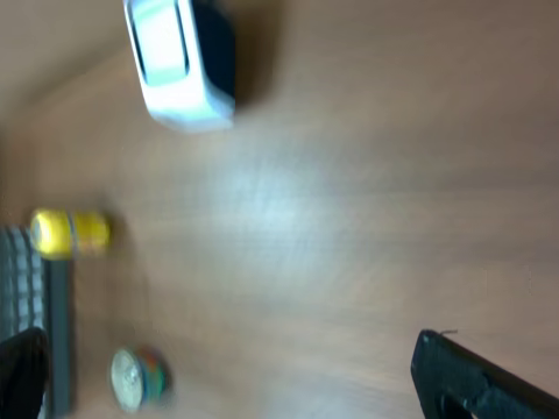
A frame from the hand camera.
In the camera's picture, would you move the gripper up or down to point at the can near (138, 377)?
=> down
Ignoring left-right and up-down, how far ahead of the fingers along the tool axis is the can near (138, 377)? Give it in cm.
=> 25.1 cm
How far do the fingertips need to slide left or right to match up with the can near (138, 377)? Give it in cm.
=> 11.3 cm left
